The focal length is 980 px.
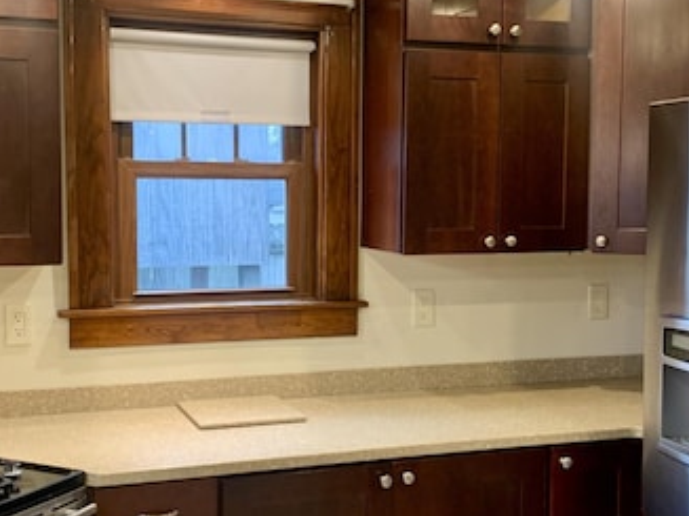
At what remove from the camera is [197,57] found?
2.85 meters

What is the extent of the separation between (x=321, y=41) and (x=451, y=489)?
138 centimetres

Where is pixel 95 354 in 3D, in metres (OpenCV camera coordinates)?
(-0.71, 0.28, 2.79)

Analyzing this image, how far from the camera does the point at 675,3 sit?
9.32 ft

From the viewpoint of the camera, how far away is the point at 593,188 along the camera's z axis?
2934 millimetres

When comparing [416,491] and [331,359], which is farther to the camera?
[331,359]

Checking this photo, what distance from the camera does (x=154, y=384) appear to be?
2848 mm

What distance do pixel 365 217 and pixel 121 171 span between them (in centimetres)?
75

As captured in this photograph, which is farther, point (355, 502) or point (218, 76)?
point (218, 76)

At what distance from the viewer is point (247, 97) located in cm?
292

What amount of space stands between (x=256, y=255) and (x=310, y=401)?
1.56 feet

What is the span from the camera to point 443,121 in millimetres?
2799

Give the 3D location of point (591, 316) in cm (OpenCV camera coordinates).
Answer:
(83, 20, 335)

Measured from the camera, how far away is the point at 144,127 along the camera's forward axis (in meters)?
2.85

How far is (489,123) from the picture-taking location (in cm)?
285

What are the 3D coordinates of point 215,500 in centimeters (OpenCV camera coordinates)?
(-30, 57, 230)

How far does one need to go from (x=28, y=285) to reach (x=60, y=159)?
1.42 ft

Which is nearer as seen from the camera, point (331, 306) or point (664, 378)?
point (664, 378)

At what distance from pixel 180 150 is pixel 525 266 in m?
1.20

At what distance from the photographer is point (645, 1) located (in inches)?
113

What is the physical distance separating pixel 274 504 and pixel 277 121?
1167 mm
